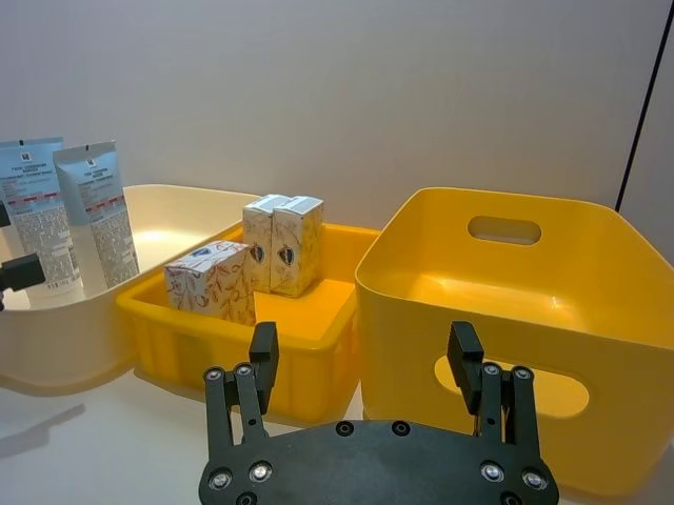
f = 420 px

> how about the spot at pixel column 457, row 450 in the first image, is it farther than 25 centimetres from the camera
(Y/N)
N.
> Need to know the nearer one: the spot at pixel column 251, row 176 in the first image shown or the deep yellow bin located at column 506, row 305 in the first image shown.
The deep yellow bin located at column 506, row 305 in the first image shown.
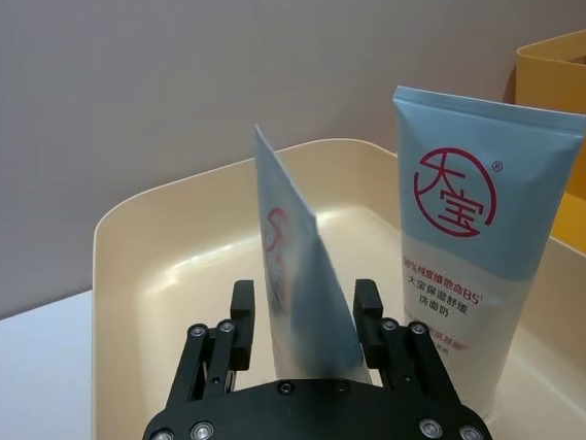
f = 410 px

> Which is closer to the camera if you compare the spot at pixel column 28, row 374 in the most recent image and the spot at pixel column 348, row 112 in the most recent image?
The spot at pixel column 28, row 374 in the most recent image.
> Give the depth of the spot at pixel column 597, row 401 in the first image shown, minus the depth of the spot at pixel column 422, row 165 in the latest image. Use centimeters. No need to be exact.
4 centimetres.
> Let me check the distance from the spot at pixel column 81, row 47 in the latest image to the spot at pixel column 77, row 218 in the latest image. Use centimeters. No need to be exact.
14 centimetres.
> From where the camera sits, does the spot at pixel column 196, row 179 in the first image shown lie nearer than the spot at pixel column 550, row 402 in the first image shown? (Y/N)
N.
